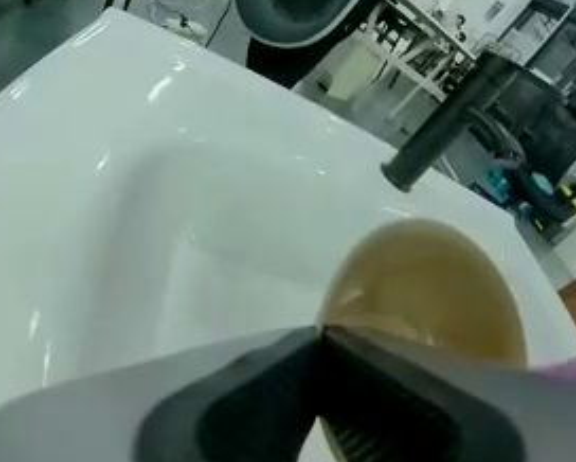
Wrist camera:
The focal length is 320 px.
[request] Which is more close to camera, the spot at (562,113) or the spot at (494,350)?
[reply] spot at (494,350)
[request] How far is the spot at (236,145) from me, looking through this camera in centimetres? Digits only.
[reply] 23.4
[request] Let me know the depth of the spot at (102,56). (Unit: centimetres) Digits only.
[reply] 19.9
[request] Depth to the spot at (426,253), please. (Unit: centimetres) Digits only.
[reply] 13.8
[request] Judging by depth only, is the spot at (81,5) nearer to the viewer than the spot at (473,289)? Return a boolean.
[reply] False
